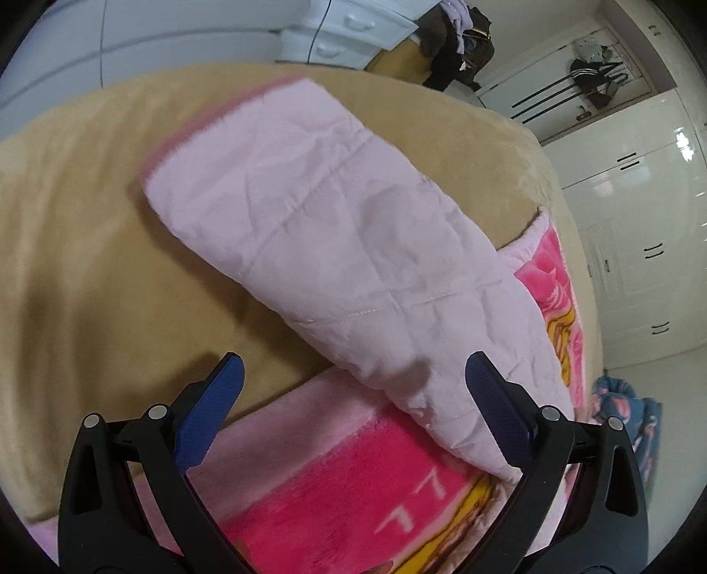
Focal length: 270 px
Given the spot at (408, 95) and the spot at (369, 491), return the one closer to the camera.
spot at (369, 491)
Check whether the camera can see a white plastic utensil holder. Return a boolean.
false
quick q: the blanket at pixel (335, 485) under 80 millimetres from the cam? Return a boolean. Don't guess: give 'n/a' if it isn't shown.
false
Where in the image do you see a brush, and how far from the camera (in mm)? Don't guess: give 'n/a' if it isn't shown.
n/a
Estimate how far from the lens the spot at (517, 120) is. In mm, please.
2154
